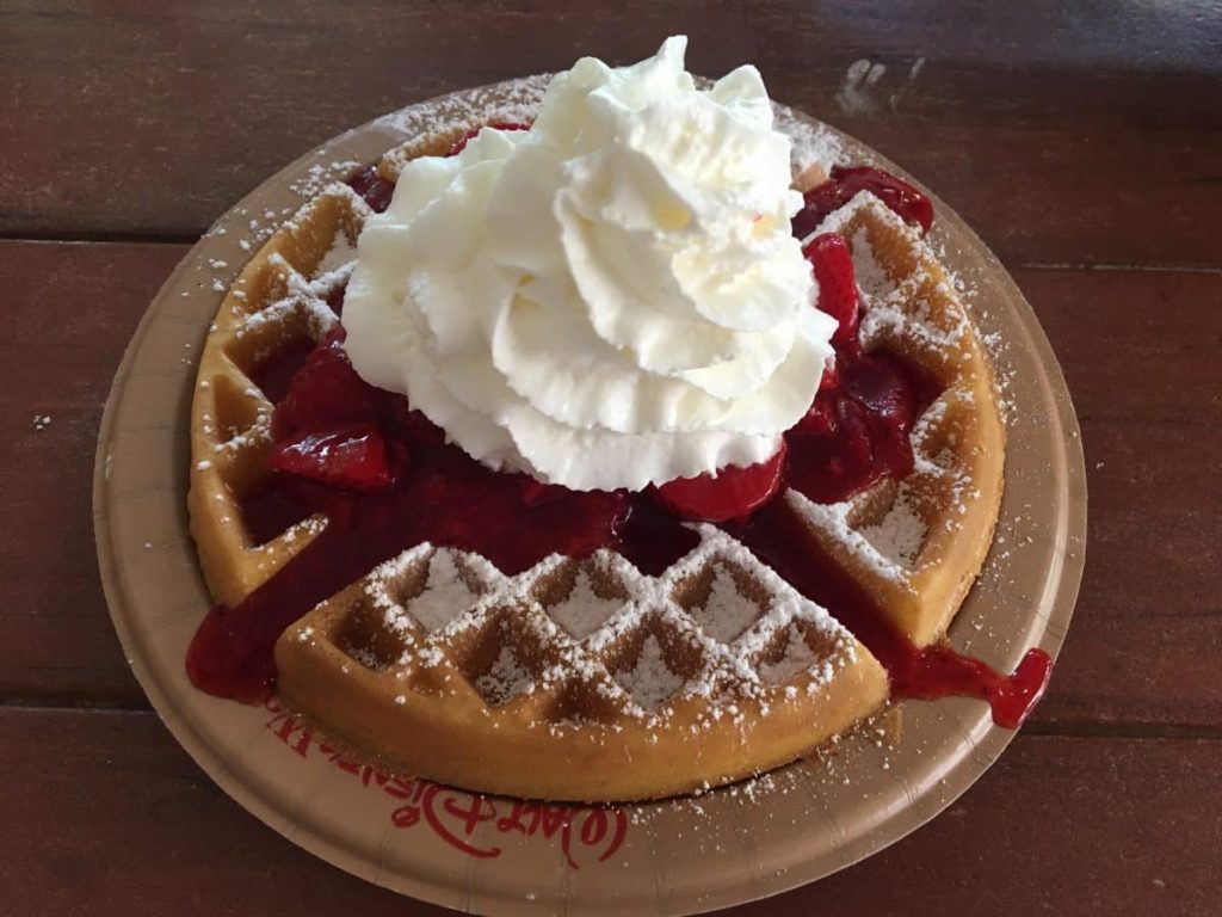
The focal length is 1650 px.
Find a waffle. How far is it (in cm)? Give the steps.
Location: (599, 617)
Endpoints: (208, 568), (977, 568)
Size in pixels = 977 − 208 = 769 px
True size ≈ 17.5 cm
Depth = focal length × true size / size in pixels = 1650 × 17.5 / 769 = 37.5 cm
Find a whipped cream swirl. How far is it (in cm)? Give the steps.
Location: (600, 283)
Endpoints: (347, 342), (791, 239)
Size in pixels = √((791 − 347)² + (342 − 239)²) = 456 px
True size ≈ 10.0 cm
Depth = focal length × true size / size in pixels = 1650 × 10.0 / 456 = 36.2 cm
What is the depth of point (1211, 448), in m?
0.452
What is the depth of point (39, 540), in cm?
42.5
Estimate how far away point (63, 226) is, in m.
0.492
